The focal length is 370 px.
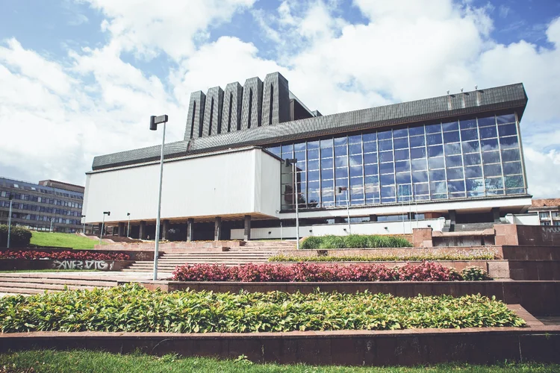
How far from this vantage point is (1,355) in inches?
228

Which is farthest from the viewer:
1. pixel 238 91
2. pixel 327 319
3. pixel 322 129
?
pixel 238 91

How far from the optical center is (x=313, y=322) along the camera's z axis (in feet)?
21.8

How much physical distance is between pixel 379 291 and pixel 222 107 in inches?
2180

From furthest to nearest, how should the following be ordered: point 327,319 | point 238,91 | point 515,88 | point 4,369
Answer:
point 238,91 > point 515,88 > point 327,319 > point 4,369

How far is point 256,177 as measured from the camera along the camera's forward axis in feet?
135

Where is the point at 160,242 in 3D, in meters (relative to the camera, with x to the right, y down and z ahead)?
(-12.11, 5.73, 37.53)

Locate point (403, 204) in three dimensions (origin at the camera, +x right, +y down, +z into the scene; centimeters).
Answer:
(1319, 195, 3941)

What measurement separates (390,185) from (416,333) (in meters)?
36.0

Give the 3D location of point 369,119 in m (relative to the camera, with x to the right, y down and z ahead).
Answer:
(10.23, -7.60, 41.97)

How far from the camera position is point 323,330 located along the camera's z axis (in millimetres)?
6508

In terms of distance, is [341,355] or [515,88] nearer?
[341,355]

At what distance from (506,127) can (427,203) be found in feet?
35.1

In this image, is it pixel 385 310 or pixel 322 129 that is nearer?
pixel 385 310

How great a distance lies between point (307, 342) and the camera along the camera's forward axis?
20.4 feet

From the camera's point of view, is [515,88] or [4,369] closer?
[4,369]

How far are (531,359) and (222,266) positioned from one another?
856cm

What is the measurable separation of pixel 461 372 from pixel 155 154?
54.9 m

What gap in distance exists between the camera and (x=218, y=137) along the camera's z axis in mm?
51406

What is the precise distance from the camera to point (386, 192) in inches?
1609

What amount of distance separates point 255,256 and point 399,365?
61.9ft

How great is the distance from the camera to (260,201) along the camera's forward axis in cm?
4128

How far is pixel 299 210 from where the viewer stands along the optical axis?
43969 mm
